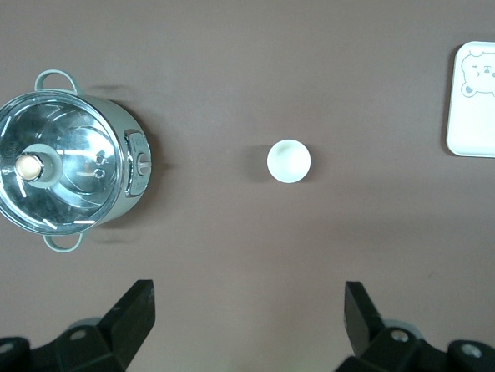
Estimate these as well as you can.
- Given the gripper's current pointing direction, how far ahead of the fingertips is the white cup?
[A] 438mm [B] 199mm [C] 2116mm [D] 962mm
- A
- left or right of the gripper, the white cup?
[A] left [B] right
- B
